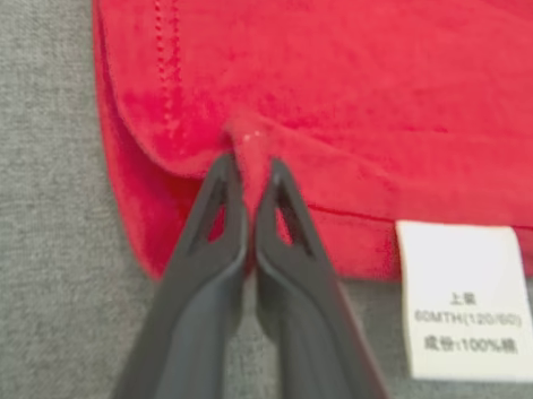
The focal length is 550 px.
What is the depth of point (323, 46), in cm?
14.0
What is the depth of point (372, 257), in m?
0.12
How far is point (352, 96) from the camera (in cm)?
13.7
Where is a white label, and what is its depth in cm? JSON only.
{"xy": [470, 334], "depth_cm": 11.0}
